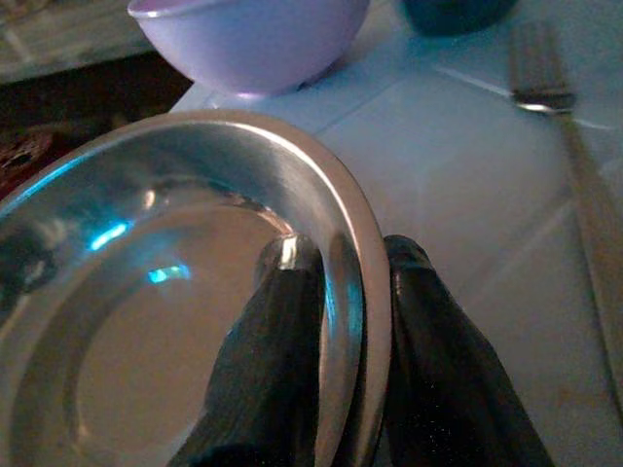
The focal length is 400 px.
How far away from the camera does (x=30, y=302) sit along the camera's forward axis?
0.498 feet

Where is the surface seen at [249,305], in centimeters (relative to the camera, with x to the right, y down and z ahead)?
(-1.2, 1.4, 7.3)

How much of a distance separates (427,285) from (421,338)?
1.1 centimetres

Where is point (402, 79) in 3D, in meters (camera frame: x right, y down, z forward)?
(0.046, -0.078, 0.207)

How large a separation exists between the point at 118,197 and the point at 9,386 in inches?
2.95

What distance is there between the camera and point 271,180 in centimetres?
13.6

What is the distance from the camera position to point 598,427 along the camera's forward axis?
0.083 m

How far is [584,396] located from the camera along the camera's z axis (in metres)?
0.087

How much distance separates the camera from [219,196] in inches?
6.25

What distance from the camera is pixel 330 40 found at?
0.190 metres

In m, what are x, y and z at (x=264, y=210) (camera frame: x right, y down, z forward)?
(-0.019, -0.007, 0.151)

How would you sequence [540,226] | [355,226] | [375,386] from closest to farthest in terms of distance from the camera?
[375,386]
[355,226]
[540,226]

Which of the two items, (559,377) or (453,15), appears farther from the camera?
(453,15)

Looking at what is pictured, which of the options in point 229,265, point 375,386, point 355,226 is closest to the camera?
point 375,386

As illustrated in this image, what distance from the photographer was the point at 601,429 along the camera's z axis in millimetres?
82

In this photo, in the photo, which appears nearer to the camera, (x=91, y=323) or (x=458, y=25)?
(x=91, y=323)

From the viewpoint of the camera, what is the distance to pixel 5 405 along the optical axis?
13.1cm

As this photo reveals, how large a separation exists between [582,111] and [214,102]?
200 mm

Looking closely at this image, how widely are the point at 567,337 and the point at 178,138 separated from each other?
0.439 ft

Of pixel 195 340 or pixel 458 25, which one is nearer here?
pixel 195 340

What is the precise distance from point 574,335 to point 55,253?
0.177m

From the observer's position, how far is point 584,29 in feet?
0.601

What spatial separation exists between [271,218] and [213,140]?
0.114 ft
